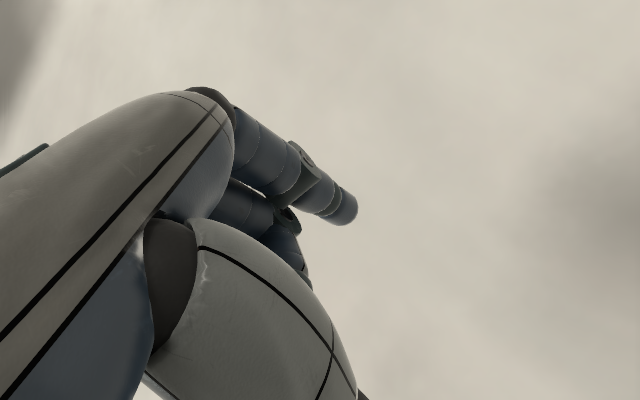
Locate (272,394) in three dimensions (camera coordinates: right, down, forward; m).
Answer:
(-0.007, 0.031, 0.085)

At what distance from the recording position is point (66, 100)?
582 millimetres

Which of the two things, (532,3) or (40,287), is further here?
(532,3)

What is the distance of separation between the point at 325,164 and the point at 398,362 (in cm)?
12.3

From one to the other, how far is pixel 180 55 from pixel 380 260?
265mm

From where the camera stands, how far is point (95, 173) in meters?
0.082

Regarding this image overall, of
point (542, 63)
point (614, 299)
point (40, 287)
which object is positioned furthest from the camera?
point (542, 63)

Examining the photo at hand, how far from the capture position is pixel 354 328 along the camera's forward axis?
0.984 feet

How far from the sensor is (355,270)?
0.305 m

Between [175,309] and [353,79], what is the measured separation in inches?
10.44

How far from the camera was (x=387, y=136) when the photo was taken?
304mm

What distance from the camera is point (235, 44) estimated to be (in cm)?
40.6

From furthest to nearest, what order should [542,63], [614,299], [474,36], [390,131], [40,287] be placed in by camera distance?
[390,131] > [474,36] > [542,63] > [614,299] > [40,287]

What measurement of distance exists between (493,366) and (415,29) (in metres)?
0.181

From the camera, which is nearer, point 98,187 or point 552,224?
point 98,187

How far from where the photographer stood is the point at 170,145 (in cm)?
9.8

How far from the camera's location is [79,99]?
1.843ft

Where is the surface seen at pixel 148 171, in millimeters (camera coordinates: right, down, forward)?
(-28, -5, 89)

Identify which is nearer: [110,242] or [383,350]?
[110,242]

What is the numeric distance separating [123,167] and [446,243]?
21.0cm

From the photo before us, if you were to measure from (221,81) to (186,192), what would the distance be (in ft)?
1.087

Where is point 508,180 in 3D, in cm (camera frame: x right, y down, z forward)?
(8.9, -0.9, 25.6)

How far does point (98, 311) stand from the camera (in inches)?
2.63
